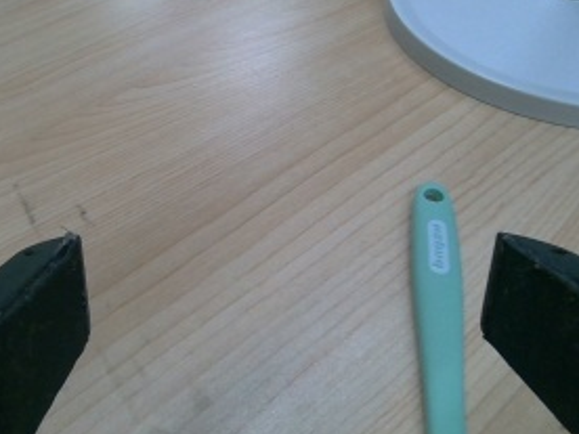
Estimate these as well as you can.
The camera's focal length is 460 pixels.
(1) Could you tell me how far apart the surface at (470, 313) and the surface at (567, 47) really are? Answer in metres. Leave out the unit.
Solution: 0.166
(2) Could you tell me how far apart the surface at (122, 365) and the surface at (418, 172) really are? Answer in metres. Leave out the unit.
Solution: 0.150
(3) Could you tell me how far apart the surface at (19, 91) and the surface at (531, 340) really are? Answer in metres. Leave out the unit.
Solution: 0.274
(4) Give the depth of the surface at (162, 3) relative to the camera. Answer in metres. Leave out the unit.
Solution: 0.302
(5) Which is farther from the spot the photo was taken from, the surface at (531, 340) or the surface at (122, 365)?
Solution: surface at (122, 365)
